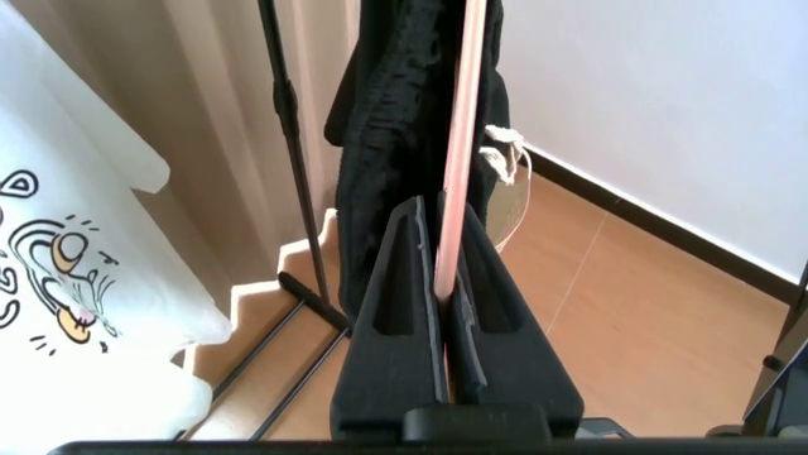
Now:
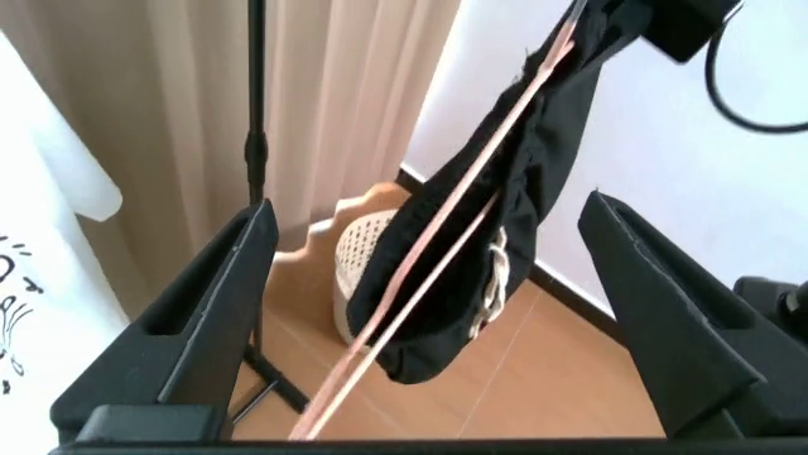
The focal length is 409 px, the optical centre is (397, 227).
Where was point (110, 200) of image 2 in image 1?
[158, 171]
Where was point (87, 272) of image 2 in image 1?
[153, 242]
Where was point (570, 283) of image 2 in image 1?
[643, 204]
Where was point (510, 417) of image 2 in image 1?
[583, 344]
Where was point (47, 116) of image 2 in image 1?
[82, 96]
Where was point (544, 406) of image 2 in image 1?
[619, 330]
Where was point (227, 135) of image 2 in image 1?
[259, 94]
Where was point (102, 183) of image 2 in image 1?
[149, 157]
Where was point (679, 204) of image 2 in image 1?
[768, 92]
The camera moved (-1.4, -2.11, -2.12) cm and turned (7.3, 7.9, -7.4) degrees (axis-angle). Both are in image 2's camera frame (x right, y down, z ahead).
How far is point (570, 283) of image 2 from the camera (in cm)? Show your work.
Same point in image 1: (643, 204)
Lens distortion: small
Corrected for the turn = (643, 204) rotated by (-7.3, -7.9, 7.4) degrees = (570, 282)
Disparity in y = 282 - 283 = -1 px, too small to triangulate
Depth by eye ~ 169.4 cm
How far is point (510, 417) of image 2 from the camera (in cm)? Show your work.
Same point in image 1: (583, 344)
Lens distortion: small
Corrected for the turn = (583, 344) rotated by (-7.3, -7.9, 7.4) degrees = (506, 415)
Disparity in x = 506 - 510 = -4 px, too small to triangulate
Depth by eye ~ 134.0 cm
